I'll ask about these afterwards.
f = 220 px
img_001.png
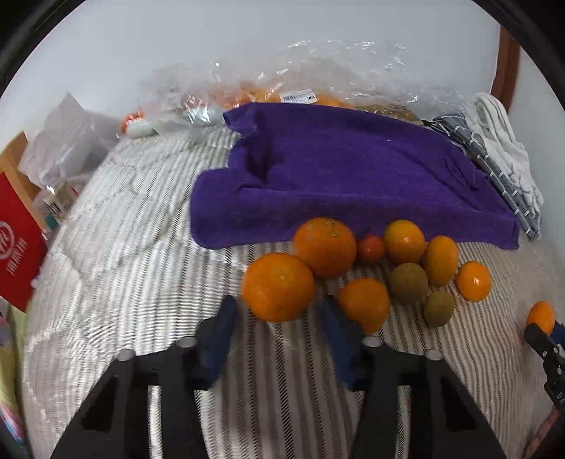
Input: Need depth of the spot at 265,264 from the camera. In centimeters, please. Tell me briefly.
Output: Its depth is about 11.5 cm.
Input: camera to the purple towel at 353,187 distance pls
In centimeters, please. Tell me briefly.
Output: 19.2 cm.
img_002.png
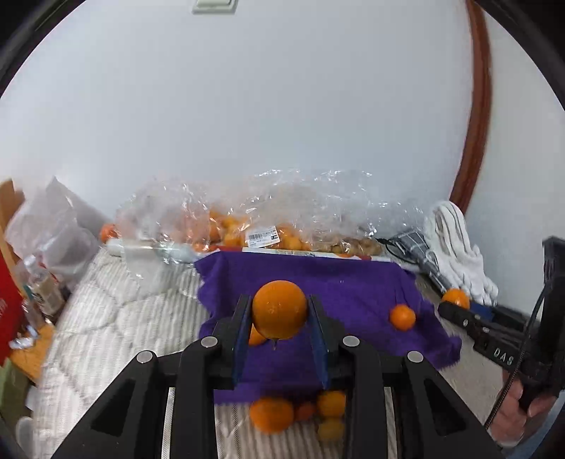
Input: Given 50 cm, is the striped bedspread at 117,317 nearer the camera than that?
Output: Yes
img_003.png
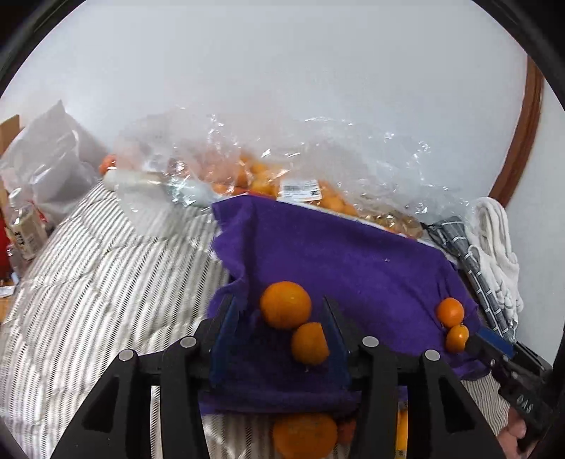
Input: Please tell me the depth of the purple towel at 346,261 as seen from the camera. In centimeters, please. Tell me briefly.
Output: The purple towel at 346,261 sits about 25.3 cm away.
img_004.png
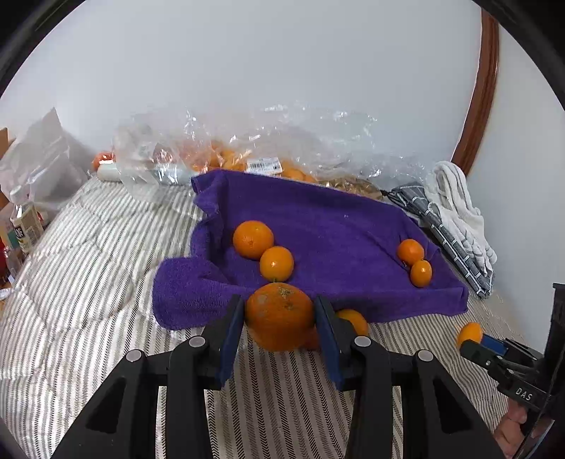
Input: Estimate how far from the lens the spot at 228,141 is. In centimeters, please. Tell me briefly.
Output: Looks like 34.6 cm.
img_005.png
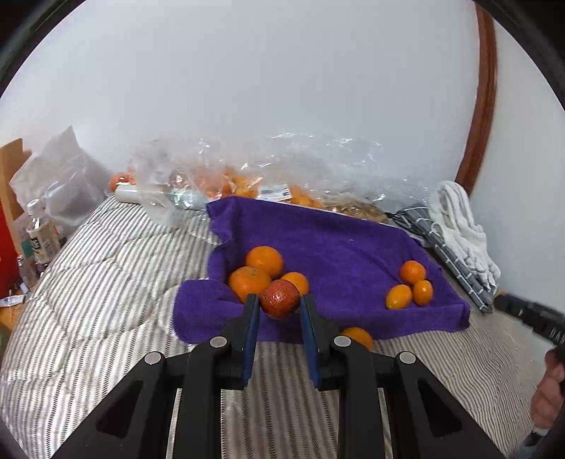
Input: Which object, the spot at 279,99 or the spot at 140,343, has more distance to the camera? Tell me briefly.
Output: Probably the spot at 279,99.
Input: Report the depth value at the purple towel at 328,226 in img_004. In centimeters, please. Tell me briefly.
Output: The depth is 30.3 cm.
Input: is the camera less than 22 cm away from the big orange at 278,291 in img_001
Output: Yes
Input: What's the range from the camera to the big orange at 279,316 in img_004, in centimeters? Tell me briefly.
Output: About 10.3 cm.
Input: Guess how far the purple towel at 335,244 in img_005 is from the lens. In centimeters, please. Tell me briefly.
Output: The purple towel at 335,244 in img_005 sits about 33.5 cm away.
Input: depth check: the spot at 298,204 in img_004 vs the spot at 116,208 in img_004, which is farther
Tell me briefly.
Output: The spot at 298,204 in img_004 is more distant.
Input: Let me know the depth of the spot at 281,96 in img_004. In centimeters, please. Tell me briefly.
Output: I'd estimate 36.5 cm.
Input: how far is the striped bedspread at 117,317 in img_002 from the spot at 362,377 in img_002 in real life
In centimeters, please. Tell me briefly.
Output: Just about 29.5 cm.
